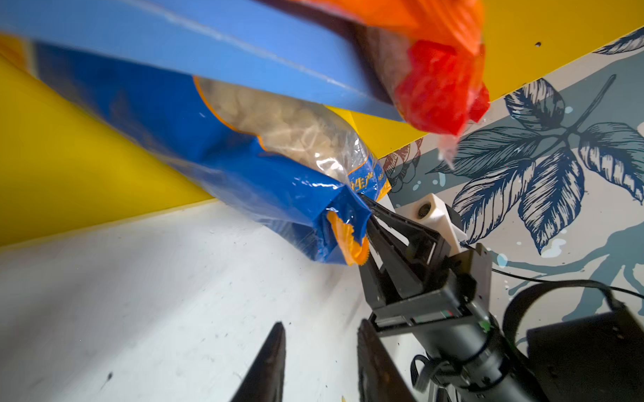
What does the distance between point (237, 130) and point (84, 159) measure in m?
0.09

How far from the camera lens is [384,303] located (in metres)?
0.19

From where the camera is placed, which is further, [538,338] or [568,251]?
[568,251]

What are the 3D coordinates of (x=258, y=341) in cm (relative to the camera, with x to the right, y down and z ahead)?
(-4.9, 10.1, 18.5)

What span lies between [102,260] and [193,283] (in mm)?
51

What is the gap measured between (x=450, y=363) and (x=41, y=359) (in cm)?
23.6

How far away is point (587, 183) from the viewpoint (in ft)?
1.27

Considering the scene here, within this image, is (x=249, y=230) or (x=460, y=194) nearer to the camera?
(x=249, y=230)

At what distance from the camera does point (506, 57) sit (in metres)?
0.31

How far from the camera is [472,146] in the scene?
45.4 cm

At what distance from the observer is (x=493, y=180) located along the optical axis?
1.487 feet

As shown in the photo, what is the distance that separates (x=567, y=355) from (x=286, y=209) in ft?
0.65

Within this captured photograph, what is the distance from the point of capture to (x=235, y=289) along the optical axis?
183 mm

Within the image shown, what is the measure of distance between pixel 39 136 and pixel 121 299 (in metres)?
0.09

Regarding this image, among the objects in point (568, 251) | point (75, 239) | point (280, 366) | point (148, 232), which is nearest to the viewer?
point (280, 366)

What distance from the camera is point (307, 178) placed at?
12.8cm

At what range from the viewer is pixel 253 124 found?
0.395 feet

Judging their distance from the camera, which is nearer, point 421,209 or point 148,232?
point 148,232

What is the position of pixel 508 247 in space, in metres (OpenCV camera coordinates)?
(0.371, 0.086, 0.476)

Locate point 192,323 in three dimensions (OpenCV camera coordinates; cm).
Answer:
(-8.4, 7.4, 15.4)

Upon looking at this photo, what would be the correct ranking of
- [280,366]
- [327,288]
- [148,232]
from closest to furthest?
[280,366]
[148,232]
[327,288]

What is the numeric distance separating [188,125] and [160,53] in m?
0.08

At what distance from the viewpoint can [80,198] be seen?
0.399ft
